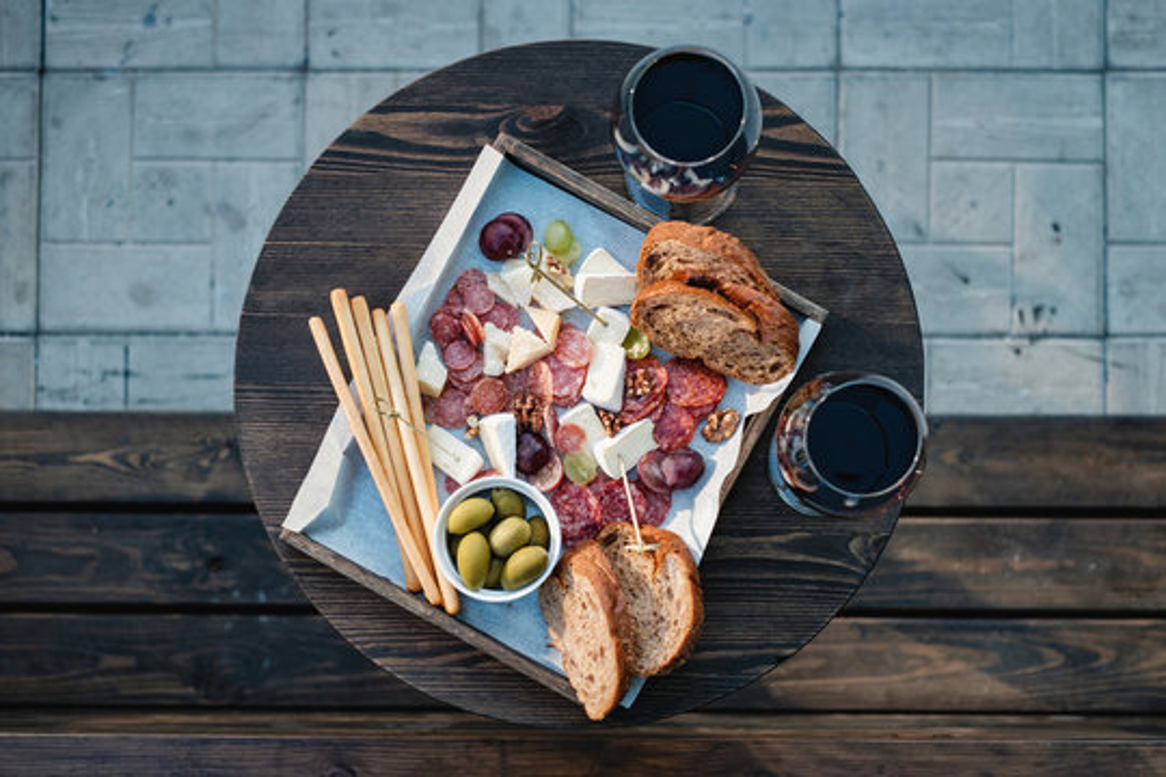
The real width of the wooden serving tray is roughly 12.4 inches.
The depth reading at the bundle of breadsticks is 41.0 inches.
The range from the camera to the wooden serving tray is 41.6 inches.
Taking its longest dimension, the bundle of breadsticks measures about 9.5 inches.
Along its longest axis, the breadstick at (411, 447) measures 8.7 inches.
